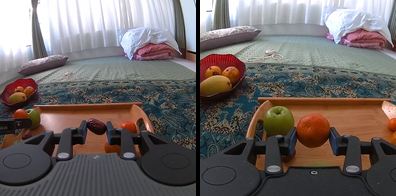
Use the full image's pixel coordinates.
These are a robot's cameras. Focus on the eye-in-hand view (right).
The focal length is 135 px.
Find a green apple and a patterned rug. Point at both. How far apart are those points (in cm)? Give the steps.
Green apple: at (278, 120), depth ≈ 21.8 cm
Patterned rug: at (332, 86), depth ≈ 45.2 cm
Difference across the image ≈ 14.5 cm
Depth difference = 45.2 - 21.8 = 23.4 cm
Total distance = sqrt(difference across the image^2 + depth difference^2) = sqrt(14.5^2 + 23.4^2) = 27.5 cm
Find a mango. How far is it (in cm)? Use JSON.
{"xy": [214, 85], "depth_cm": 30.2}
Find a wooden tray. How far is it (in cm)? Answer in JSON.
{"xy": [350, 110], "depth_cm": 34.1}
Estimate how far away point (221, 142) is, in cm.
21.2
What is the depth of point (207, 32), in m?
0.841
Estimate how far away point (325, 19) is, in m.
1.375
